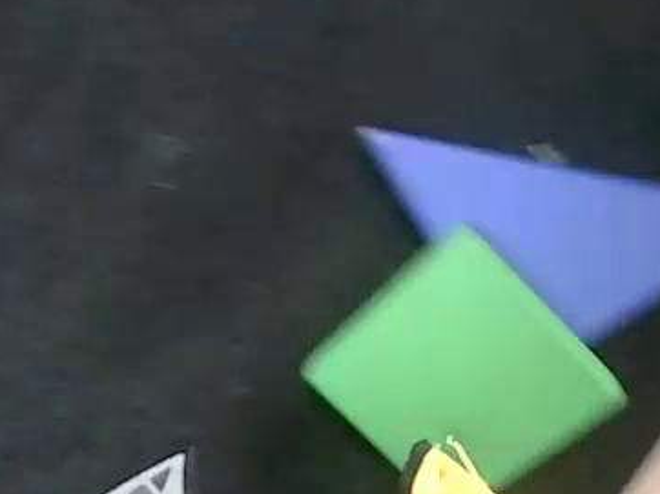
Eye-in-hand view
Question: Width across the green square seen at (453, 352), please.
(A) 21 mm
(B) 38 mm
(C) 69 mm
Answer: B

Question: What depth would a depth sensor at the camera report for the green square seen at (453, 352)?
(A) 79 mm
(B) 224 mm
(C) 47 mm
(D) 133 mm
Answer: D

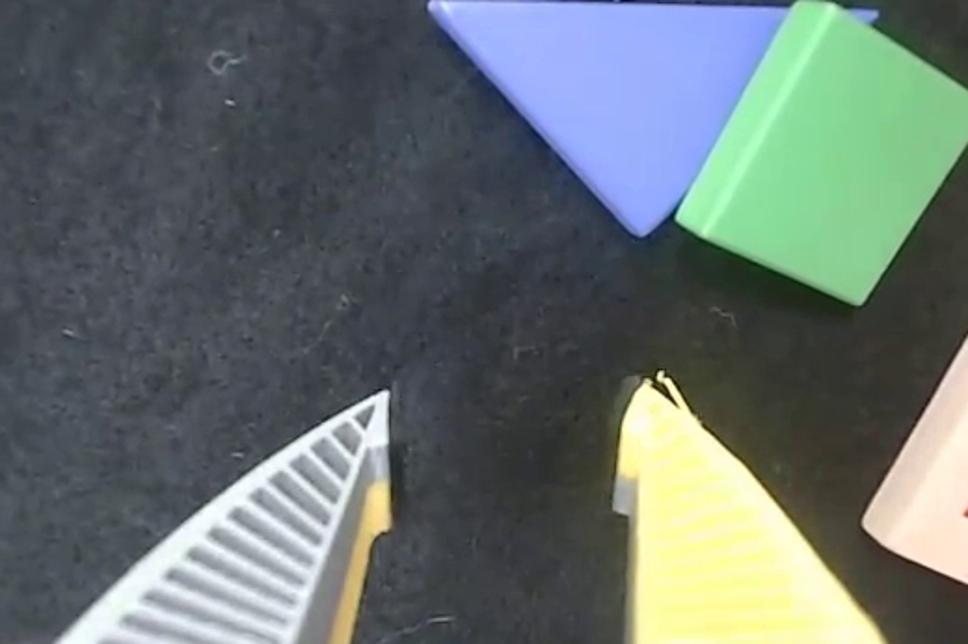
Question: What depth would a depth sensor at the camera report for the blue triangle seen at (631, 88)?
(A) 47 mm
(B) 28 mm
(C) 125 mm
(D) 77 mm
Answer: C

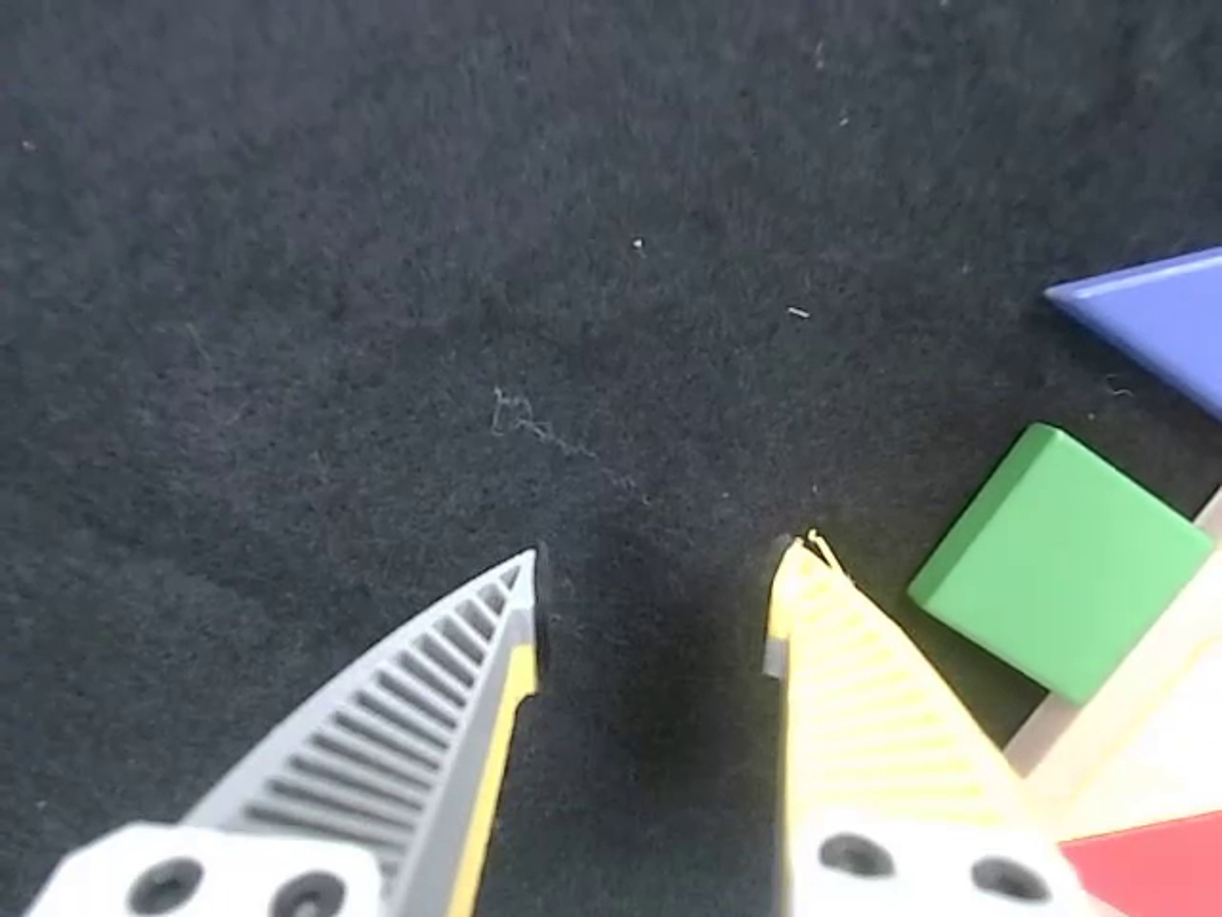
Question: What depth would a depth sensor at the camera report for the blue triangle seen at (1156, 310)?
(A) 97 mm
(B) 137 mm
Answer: B

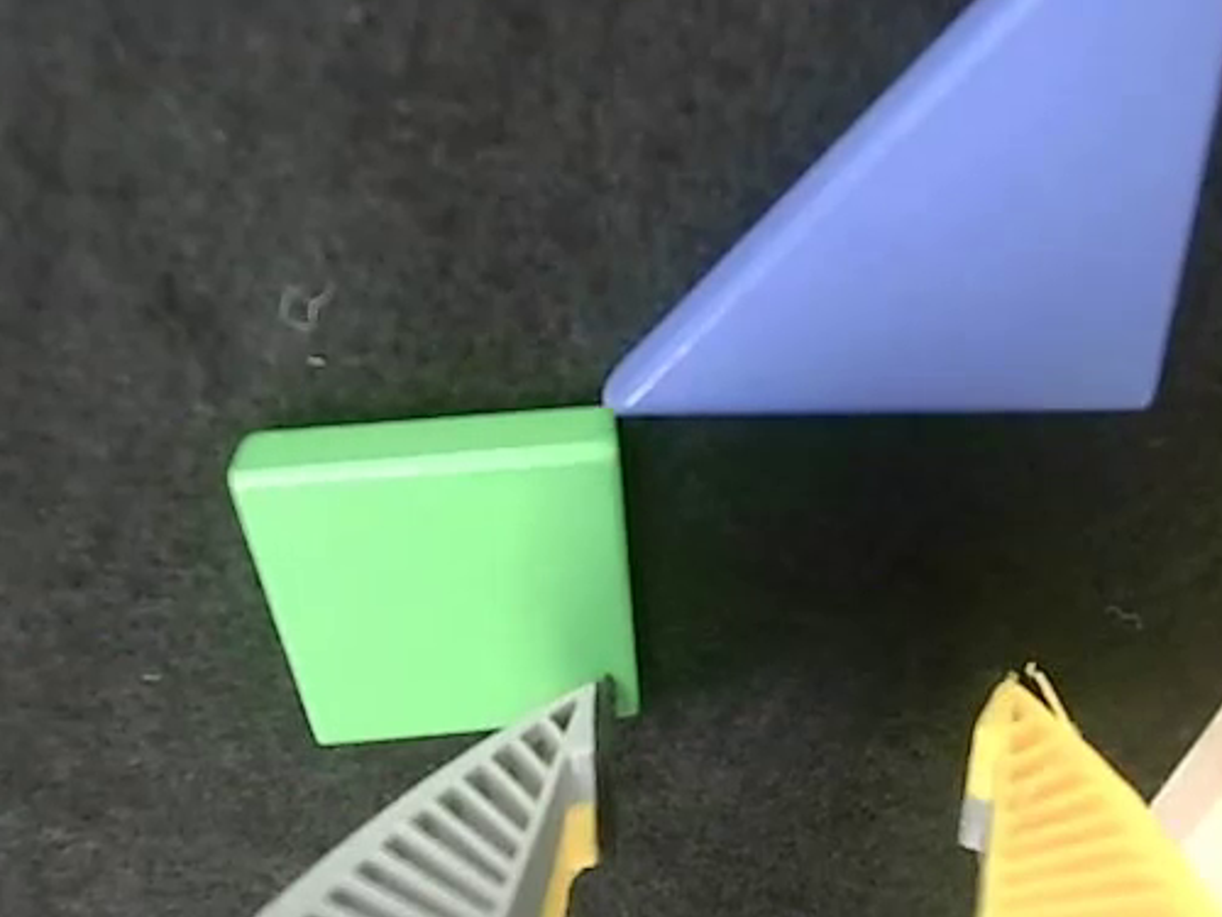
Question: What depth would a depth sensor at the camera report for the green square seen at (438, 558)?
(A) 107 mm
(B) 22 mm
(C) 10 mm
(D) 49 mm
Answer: A

